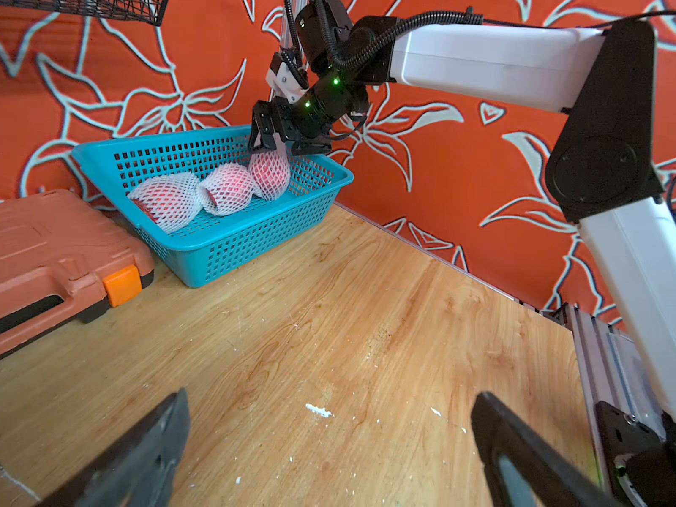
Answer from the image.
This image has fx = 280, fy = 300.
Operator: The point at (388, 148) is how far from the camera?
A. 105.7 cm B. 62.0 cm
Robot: B.
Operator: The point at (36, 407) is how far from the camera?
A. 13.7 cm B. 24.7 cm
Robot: B.
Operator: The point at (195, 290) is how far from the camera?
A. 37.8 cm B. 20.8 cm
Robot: A.
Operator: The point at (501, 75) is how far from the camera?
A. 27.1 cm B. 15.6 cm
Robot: A.
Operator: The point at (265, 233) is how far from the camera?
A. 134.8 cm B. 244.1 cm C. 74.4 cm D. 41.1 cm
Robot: D.
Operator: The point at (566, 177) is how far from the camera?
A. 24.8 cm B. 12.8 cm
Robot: A.
